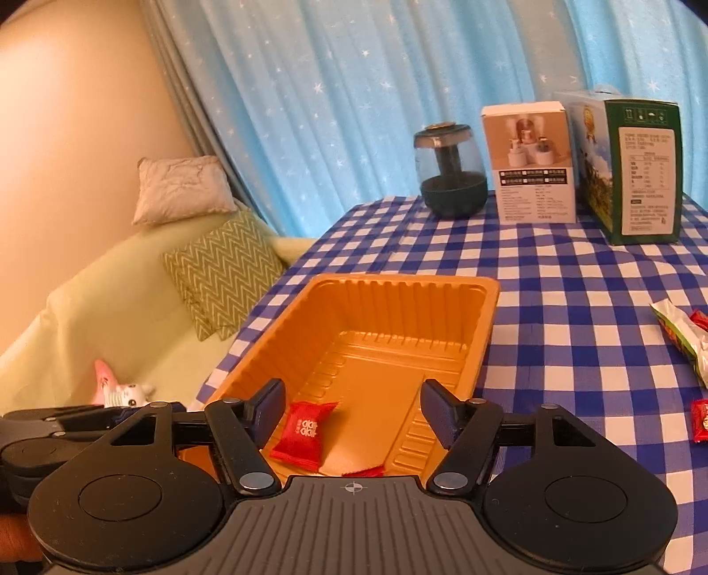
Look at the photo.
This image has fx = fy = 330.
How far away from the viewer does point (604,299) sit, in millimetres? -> Around 288 mm.
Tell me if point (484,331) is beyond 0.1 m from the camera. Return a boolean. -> True
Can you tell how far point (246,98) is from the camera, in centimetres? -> Around 102.4 cm.
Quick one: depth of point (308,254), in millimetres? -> Around 623 mm.
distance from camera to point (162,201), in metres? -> Around 1.102 m.
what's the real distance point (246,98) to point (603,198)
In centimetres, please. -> Around 119.4 cm.
